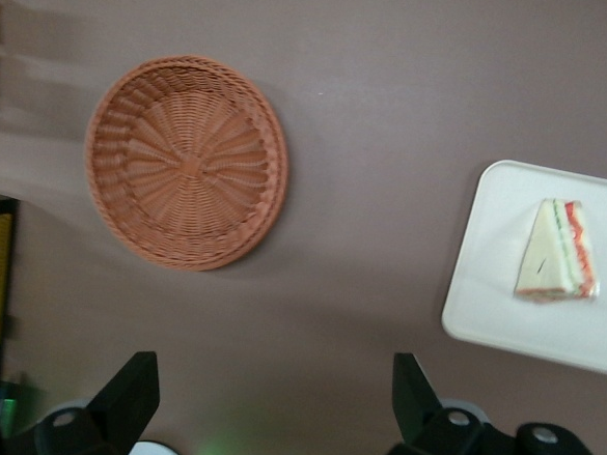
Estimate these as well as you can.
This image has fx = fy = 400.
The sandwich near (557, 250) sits 497 millimeters from the camera.
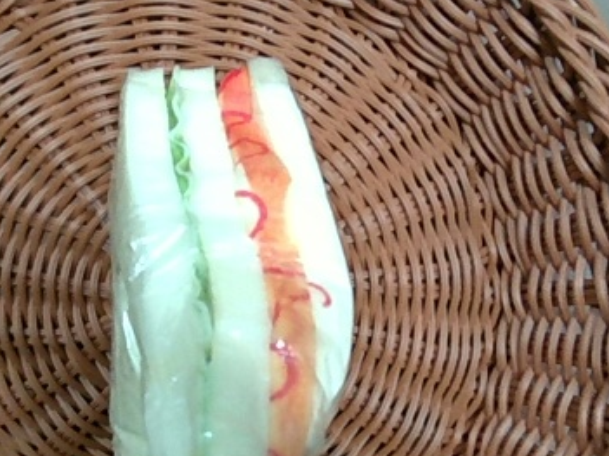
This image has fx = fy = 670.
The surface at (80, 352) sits 223 millimeters from the camera.
